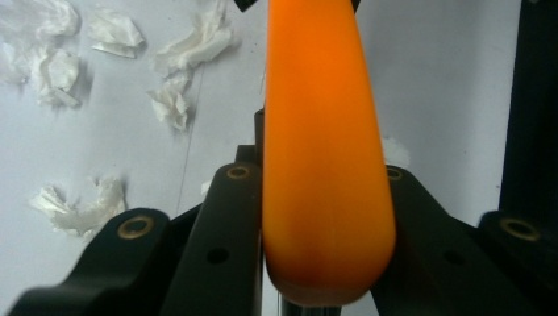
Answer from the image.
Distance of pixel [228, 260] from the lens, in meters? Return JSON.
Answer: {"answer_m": 0.056}
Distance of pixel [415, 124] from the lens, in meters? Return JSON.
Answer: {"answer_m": 0.184}
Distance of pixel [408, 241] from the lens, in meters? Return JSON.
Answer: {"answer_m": 0.060}
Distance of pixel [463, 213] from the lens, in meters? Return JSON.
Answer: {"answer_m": 0.178}
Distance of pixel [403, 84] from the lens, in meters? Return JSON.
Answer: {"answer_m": 0.186}
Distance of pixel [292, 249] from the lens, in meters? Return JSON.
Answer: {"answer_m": 0.063}
